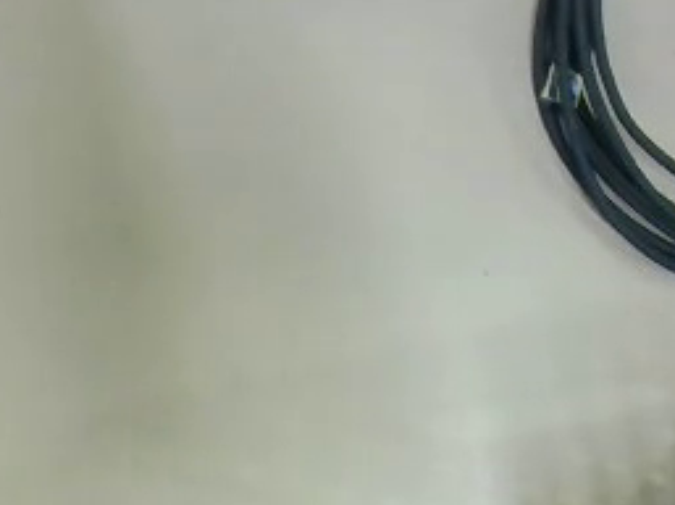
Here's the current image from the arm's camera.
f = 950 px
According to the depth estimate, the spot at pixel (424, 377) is 309 mm from the camera.
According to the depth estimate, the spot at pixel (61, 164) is 303 mm from the camera.
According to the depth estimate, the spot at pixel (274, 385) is 304 mm from the camera.
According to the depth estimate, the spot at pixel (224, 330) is 304 mm from the camera.
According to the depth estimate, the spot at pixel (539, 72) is 316 mm from the camera.
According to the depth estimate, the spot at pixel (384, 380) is 308 mm from the camera.
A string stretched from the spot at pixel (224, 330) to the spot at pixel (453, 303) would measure 75 mm.
